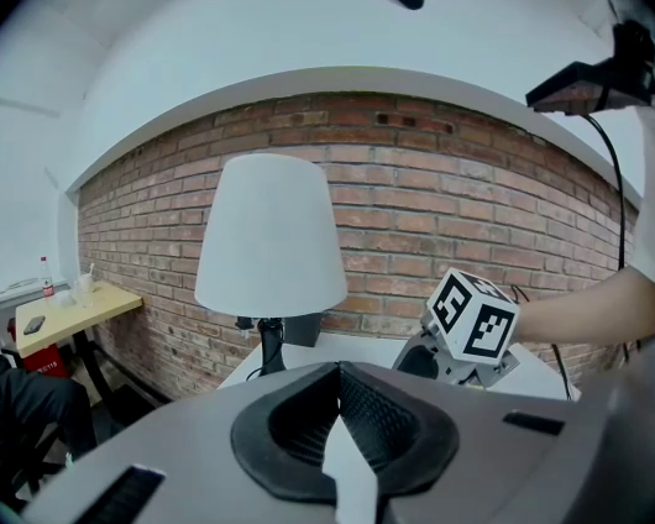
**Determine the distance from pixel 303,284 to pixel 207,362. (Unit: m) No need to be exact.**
About 0.77 metres.

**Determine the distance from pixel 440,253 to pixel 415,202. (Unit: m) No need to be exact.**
About 0.16 metres.

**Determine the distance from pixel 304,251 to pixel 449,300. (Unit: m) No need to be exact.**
About 0.16 metres.

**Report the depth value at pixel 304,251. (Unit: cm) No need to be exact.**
About 19 centimetres.

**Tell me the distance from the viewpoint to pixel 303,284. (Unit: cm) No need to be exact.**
About 19 centimetres.

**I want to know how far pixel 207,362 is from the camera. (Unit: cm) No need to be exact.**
About 65 centimetres.

